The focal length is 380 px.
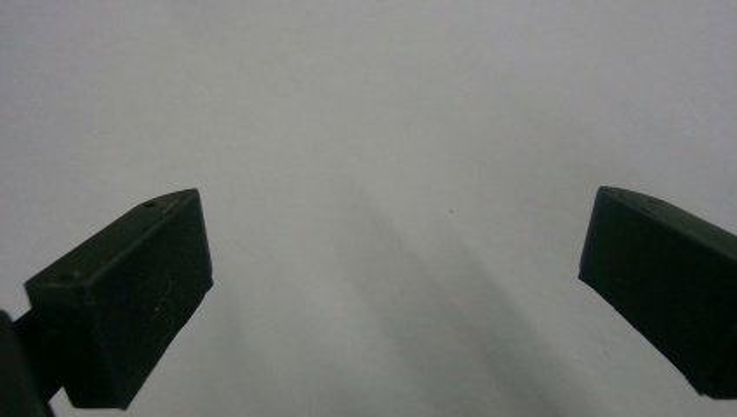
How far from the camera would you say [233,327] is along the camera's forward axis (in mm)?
143

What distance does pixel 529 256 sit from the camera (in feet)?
0.466

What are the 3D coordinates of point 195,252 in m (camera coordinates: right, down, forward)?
(-0.038, 0.010, 0.083)

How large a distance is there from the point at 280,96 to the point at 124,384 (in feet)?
0.508

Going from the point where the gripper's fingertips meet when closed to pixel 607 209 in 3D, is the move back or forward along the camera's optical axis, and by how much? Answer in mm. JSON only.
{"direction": "back", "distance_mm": 31}

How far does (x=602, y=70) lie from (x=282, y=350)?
0.614ft

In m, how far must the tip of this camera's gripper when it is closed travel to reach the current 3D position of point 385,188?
0.051

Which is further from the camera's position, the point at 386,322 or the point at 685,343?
the point at 386,322

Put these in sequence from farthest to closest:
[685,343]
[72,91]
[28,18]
[28,18]
[72,91]
[685,343]

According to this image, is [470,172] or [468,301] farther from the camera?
[470,172]

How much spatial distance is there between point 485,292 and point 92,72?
24.2cm

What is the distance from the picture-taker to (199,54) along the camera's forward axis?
0.211 metres

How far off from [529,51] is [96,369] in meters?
0.204

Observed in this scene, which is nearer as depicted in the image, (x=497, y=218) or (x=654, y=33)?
(x=497, y=218)

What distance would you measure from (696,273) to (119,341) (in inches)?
3.82

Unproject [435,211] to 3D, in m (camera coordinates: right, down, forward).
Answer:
(0.028, 0.001, 0.154)

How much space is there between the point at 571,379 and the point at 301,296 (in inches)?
3.84

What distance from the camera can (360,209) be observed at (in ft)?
0.520

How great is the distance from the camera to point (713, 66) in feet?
0.557

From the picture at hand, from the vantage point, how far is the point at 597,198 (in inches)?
3.33

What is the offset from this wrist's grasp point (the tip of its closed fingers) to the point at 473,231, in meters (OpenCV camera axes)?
(0.033, 0.003, 0.036)

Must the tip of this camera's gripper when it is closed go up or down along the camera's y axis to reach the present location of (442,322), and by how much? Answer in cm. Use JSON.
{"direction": "down", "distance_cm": 3.4}

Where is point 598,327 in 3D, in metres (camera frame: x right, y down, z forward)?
(0.079, 0.041, 0.129)

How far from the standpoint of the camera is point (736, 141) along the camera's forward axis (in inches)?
6.02

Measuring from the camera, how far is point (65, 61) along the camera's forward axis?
0.222 m

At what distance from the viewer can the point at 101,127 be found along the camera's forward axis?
196 millimetres

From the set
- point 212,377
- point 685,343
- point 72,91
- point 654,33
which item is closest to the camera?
point 685,343
